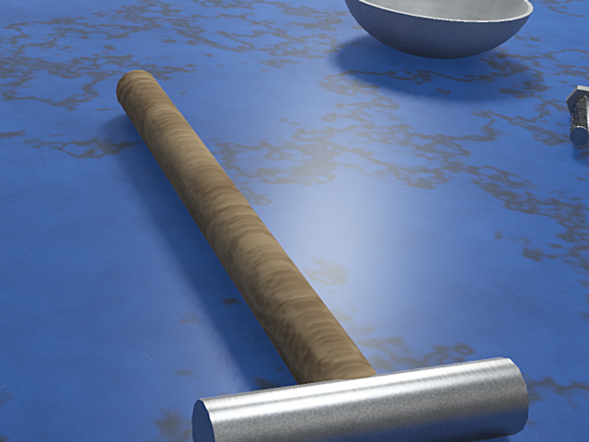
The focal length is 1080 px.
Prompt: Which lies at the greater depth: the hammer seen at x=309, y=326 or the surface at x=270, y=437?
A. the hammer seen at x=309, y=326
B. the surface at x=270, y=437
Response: A.

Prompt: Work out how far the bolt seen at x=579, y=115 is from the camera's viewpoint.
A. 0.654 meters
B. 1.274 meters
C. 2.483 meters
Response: A.

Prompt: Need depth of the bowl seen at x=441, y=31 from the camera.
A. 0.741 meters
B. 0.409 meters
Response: A.

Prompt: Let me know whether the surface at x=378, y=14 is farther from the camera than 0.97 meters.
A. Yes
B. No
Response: B.

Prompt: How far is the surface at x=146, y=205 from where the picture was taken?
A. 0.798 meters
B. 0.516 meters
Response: B.

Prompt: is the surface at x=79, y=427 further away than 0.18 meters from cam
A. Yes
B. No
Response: A.

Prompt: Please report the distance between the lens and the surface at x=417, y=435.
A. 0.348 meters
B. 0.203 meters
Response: A.

